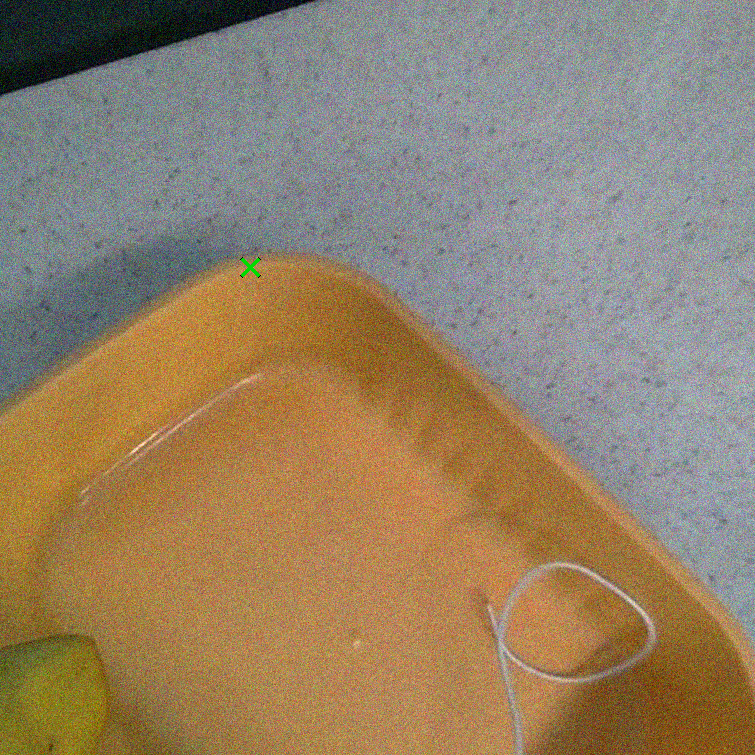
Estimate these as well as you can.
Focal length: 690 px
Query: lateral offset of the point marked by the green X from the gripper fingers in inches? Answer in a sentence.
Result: It's 2.6 inches left.
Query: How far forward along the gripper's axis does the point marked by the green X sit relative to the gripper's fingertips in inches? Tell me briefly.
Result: About 6.5 inches.
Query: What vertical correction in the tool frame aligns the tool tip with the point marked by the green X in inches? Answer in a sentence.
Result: Move 0.6 inches up.
